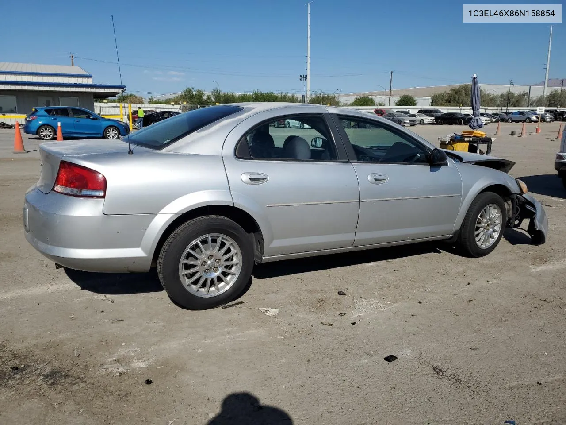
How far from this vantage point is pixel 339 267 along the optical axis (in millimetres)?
4961

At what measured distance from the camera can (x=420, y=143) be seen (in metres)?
4.74

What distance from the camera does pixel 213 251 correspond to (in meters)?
3.74

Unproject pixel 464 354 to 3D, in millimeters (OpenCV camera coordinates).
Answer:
(1266, 989, 3281)

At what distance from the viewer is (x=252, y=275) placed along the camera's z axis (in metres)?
4.68

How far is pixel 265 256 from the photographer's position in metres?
4.02

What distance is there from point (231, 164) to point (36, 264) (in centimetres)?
248

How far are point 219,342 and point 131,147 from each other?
5.75ft

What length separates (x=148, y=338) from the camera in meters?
3.38

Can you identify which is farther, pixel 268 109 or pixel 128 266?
pixel 268 109

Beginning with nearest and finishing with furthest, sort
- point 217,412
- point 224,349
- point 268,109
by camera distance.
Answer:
1. point 217,412
2. point 224,349
3. point 268,109

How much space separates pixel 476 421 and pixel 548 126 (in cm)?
5317

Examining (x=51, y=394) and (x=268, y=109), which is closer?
(x=51, y=394)

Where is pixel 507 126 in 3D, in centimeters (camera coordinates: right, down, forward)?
(2367, -907, 4962)

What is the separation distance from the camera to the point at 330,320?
3750 mm

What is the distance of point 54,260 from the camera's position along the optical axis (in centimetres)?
349

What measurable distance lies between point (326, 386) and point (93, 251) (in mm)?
1866

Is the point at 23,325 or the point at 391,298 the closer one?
the point at 23,325

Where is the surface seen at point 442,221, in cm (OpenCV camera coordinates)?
(166, 9, 489)

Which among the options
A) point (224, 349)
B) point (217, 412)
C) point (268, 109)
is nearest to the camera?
point (217, 412)

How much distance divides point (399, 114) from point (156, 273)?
50817mm

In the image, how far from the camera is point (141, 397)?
270 centimetres

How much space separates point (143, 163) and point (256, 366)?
1653 mm
